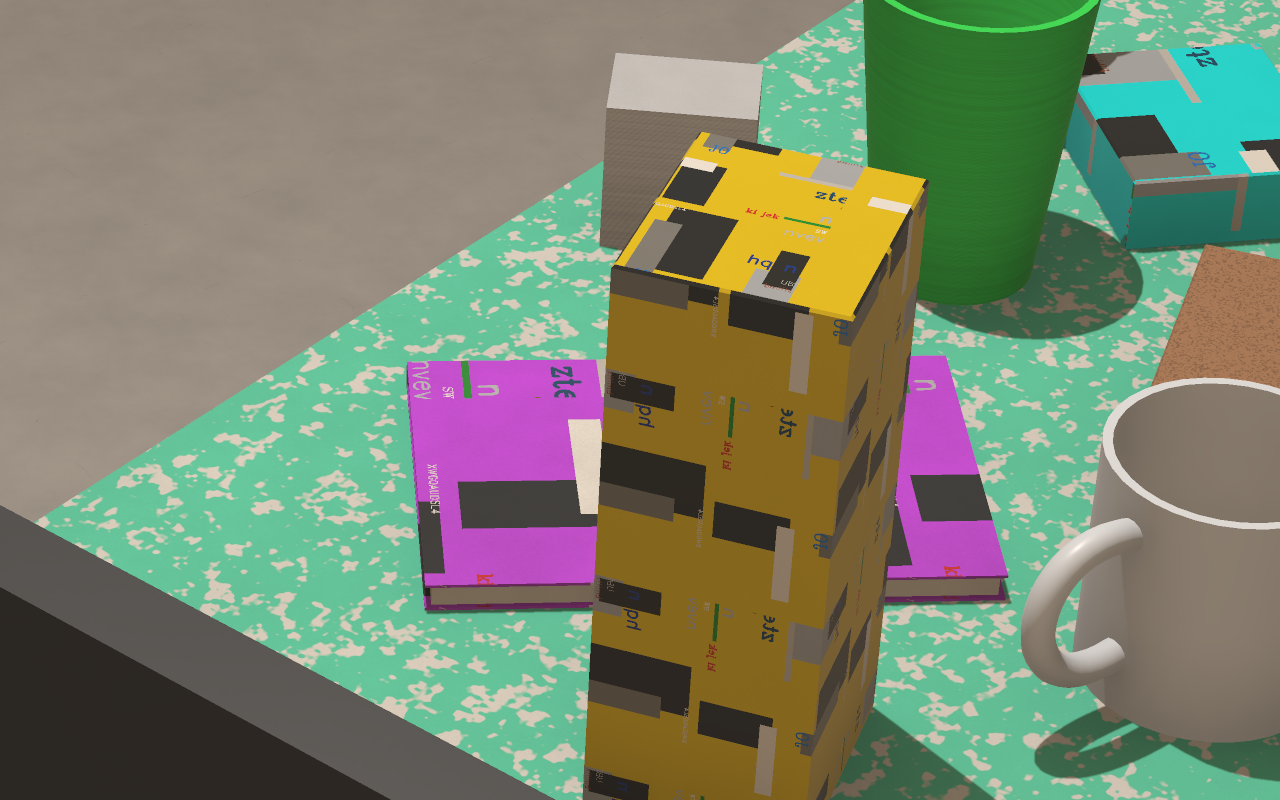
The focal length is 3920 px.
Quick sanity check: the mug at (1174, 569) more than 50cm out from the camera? yes
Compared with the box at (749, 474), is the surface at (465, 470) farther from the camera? yes
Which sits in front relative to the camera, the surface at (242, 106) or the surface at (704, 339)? surface at (704, 339)
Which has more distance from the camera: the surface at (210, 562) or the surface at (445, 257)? surface at (445, 257)
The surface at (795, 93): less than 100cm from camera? no
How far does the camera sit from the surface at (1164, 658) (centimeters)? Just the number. 111.6
